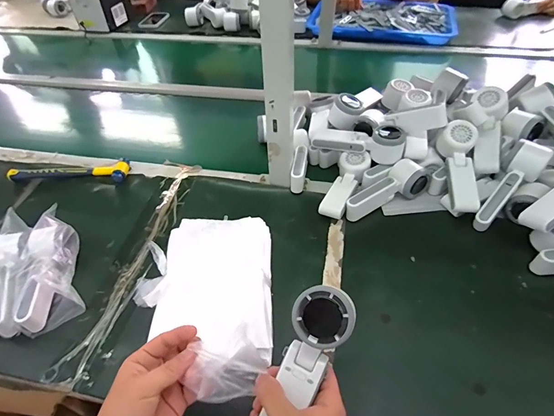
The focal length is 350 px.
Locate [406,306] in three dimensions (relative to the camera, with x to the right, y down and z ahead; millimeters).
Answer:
(186, 142, 499)

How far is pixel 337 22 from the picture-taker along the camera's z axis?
45.98 inches

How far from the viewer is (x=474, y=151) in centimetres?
63.0

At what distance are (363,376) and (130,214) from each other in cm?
47.4

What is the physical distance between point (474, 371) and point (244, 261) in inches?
13.06

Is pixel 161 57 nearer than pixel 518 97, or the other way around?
pixel 518 97

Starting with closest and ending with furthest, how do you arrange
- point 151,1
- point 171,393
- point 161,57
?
point 171,393 < point 151,1 < point 161,57

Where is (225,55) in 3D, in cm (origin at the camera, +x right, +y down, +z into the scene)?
(-27.9, -81.2, 187.4)

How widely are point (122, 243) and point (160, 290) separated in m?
0.18

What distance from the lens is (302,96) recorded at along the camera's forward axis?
818 mm

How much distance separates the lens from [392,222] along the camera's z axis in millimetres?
606

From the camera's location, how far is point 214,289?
0.48 meters

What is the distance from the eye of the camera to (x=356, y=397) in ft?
1.39

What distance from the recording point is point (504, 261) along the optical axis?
55.3 centimetres

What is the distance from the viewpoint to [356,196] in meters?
0.59

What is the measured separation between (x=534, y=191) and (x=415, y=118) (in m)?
0.22

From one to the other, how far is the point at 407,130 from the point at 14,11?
1.72 metres

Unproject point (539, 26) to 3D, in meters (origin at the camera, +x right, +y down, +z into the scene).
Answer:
(0.883, -0.611, 1.207)

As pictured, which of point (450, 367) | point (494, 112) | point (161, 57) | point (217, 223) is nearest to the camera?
point (450, 367)

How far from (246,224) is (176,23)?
3.581 feet

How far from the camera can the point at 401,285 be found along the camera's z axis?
1.722 ft

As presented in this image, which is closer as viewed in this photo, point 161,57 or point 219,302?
point 219,302

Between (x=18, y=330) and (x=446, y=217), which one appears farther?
(x=446, y=217)
